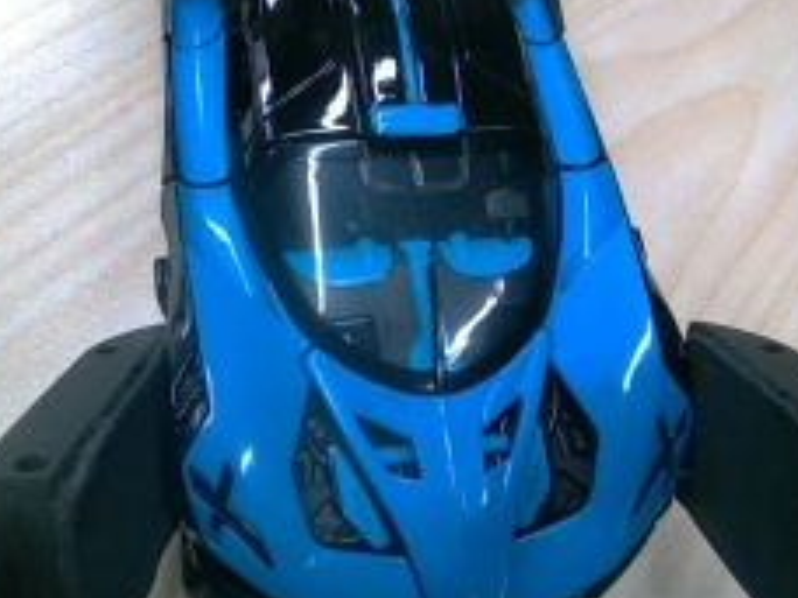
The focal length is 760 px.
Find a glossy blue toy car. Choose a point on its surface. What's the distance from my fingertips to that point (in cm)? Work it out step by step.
Where the fingertips would meet: pixel (422, 376), depth ≈ 11.4 cm
Glossy blue toy car: pixel (432, 407), depth ≈ 7.8 cm
Forward = object depth - fingertip depth = 7.8 - 11.4 = -3.6 cm
Right of the fingertips ≈ -0.2 cm
Down from the fingertips ≈ 0.1 cm
Distance = √(forward² + right² + down²) = √((-3.6)² + (-0.2)² + 0.1²) = 3.6 cm
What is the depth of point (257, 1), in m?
0.09
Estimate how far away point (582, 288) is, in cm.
8.7
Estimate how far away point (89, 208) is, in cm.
12.4
